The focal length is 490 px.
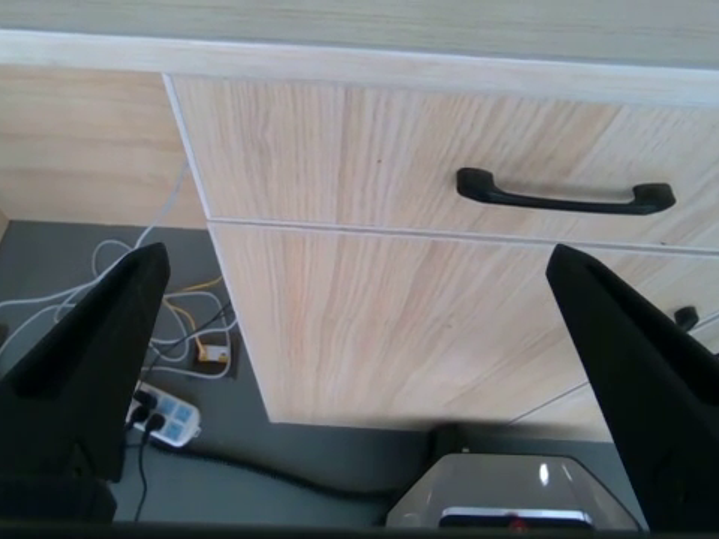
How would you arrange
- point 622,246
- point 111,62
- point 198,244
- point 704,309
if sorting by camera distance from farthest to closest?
point 198,244 > point 704,309 > point 622,246 > point 111,62

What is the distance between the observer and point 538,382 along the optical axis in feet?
2.232

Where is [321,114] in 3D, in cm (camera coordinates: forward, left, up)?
(25.5, 2.0, 7.9)

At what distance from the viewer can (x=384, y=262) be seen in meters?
0.393

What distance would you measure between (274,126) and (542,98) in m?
0.134

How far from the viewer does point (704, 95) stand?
24.4 centimetres

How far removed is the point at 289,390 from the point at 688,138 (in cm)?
59.3

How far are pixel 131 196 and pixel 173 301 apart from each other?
245 millimetres

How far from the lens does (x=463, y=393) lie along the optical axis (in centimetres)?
73.6

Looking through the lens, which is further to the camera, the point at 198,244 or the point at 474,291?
the point at 198,244

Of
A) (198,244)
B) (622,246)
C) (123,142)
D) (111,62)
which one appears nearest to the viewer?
(111,62)

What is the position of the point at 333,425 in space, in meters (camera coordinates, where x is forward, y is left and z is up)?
(0.961, 0.051, -0.305)

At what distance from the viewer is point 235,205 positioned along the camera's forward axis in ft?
1.066

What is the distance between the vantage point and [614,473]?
1034 mm

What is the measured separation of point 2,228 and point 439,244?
44.88 inches

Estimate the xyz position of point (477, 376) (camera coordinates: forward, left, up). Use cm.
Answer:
(65.7, -15.2, -14.0)

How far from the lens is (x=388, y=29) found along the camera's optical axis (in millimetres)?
226

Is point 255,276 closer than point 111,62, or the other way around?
point 111,62

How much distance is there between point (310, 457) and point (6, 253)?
820mm

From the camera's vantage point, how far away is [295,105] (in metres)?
0.250

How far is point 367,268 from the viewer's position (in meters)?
0.401

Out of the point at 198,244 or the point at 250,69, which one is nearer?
the point at 250,69

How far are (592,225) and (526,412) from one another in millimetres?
566
